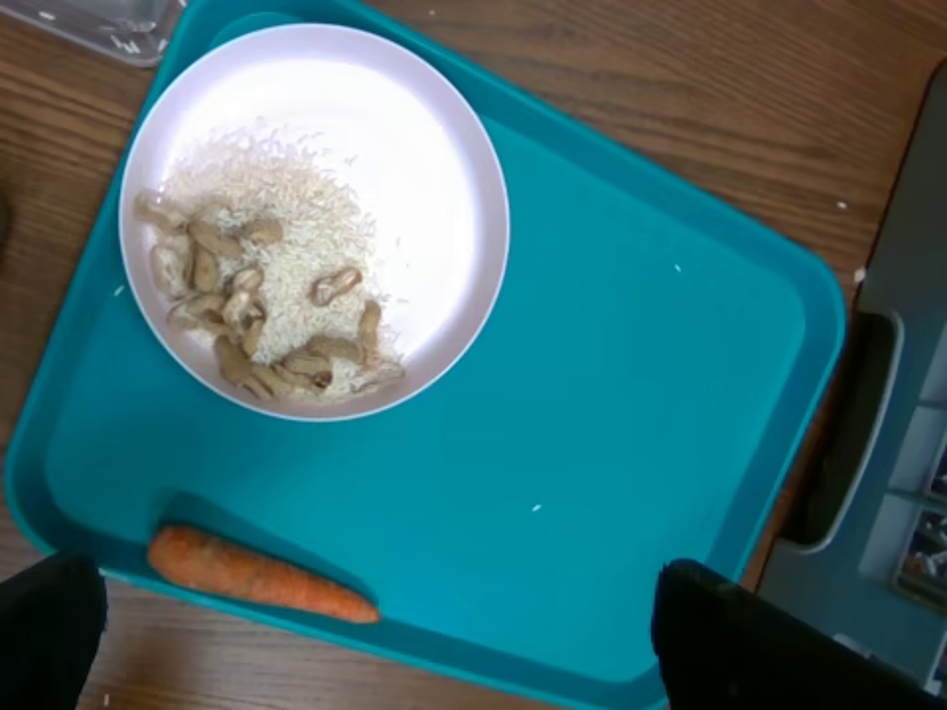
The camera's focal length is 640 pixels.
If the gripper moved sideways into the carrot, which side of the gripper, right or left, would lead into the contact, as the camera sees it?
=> Left
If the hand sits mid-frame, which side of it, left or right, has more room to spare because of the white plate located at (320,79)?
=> Right
